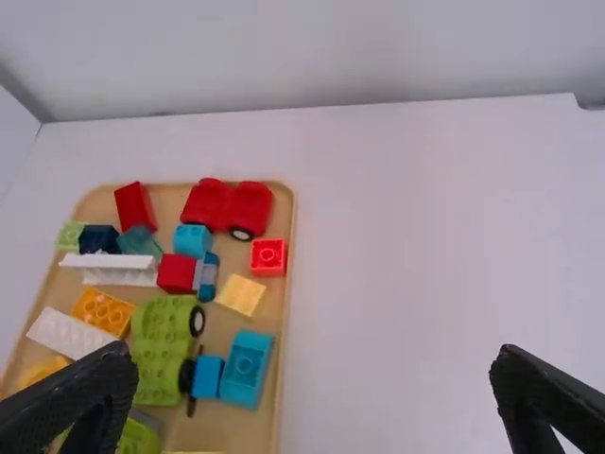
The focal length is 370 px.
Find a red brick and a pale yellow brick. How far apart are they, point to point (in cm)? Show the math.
Red brick: at (269, 256), depth ~ 36.5 cm
Pale yellow brick: at (241, 296), depth ~ 34.3 cm
Offset in the image plane ~ 4.3 cm
Depth offset = 36.5 - 34.3 = 2.2 cm
Total distance = sqrt(offset in the image plane**2 + depth offset**2) = sqrt(4.3**2 + 2.2**2) = 4.8 cm
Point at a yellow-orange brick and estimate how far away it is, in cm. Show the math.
Position in the image: (102, 310)
Edge pixels: (97, 327), (111, 295)
Size in the image = sqrt((111 - 97)**2 + (327 - 295)**2) = 35 px
Physical size ~ 3.2 cm
Distance from the camera = focal length * physical size / size in the image = 370 * 3.2 / 35 = 33.8 cm
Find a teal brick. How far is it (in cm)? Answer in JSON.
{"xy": [247, 367], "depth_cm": 31.0}
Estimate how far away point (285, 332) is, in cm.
34.2
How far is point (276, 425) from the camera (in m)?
0.299
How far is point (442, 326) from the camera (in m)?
0.327
